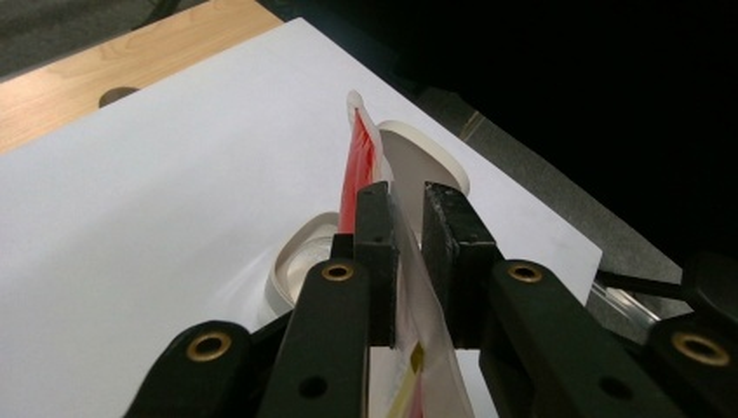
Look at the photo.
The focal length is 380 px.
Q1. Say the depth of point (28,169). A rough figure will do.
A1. 12in

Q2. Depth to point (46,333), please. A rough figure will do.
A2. 10in

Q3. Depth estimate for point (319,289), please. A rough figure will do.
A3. 3in

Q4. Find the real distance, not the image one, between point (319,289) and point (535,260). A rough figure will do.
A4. 16in

